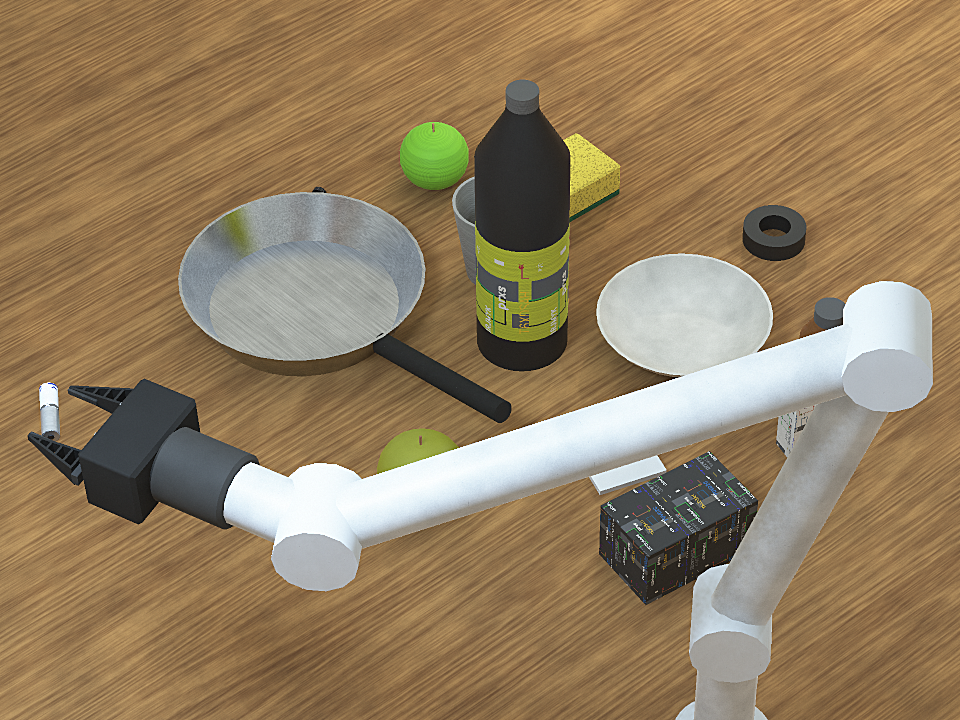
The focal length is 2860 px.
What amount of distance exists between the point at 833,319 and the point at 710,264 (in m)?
0.221

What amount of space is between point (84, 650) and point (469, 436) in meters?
0.423

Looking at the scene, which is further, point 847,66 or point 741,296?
point 847,66

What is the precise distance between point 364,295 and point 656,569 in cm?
47.7

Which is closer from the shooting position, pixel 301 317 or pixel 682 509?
pixel 682 509

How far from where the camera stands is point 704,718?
234.9cm

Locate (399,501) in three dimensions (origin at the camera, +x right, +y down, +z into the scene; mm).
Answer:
(-59, 103, 2081)

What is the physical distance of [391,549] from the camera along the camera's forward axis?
101.72 inches

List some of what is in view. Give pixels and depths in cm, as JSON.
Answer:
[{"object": "box", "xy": [675, 527], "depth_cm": 251.0}]

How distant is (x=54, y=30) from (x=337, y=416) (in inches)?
26.63

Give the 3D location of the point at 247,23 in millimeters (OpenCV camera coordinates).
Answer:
(-254, -368, 3131)

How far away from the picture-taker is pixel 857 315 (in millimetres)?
2050

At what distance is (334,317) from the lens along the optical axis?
2.794 m

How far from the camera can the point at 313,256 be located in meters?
2.856

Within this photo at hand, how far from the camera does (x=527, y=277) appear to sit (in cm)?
265.8

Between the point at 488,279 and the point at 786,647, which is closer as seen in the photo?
the point at 786,647

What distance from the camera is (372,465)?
2658mm

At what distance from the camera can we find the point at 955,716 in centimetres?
244.3
